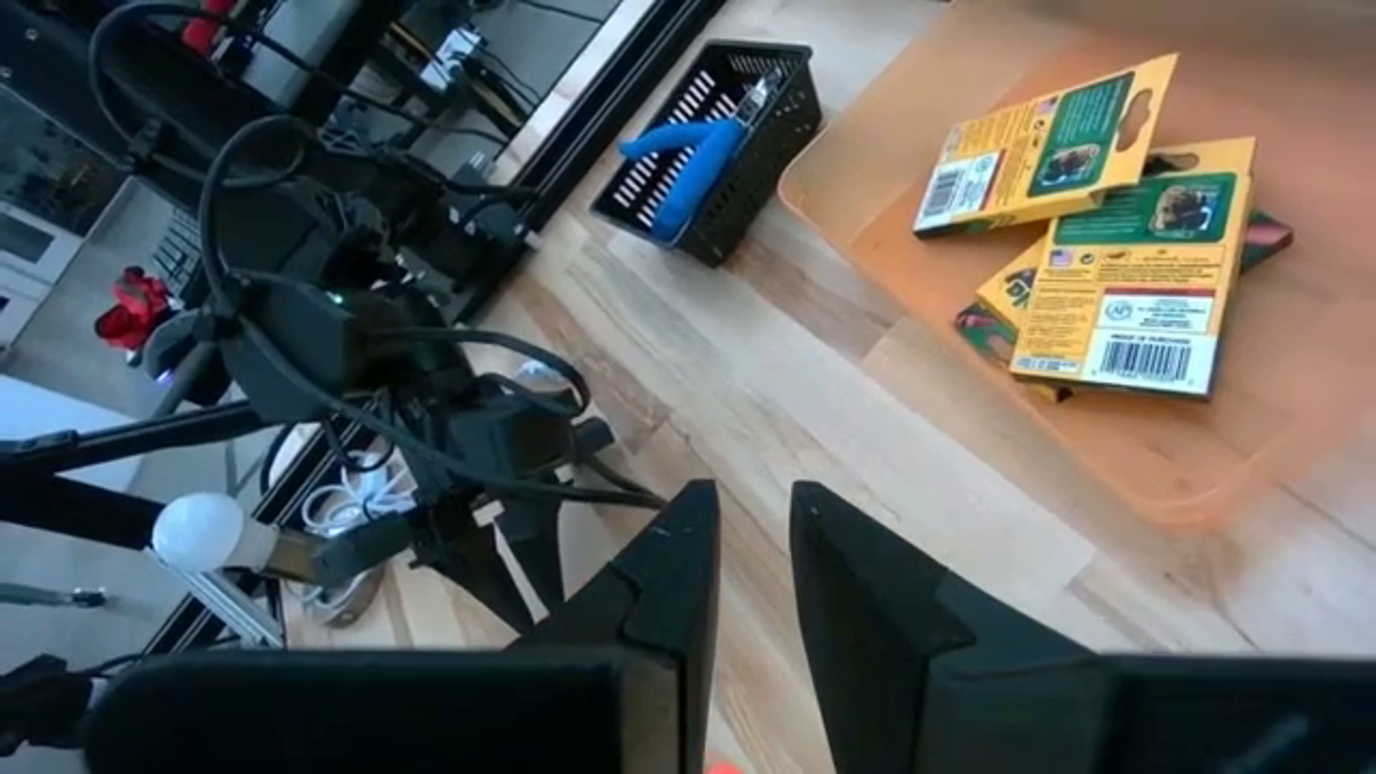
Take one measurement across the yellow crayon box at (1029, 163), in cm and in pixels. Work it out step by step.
True size ≈ 11.3 cm
Edges: (922, 199), (1155, 123)
Size in the image = √((1155 - 922)² + (199 - 123)²) = 245 px
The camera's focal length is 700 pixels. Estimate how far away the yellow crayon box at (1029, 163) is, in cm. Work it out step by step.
Distance = focal length · true size / size in the image = 700 · 11.3 / 245 = 32.3 cm
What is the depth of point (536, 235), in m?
0.637
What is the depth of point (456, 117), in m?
3.010
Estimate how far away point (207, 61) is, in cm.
44.6
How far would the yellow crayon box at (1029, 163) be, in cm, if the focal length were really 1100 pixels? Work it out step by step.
Distance = focal length · true size / size in the image = 1100 · 11.3 / 245 = 50.7 cm
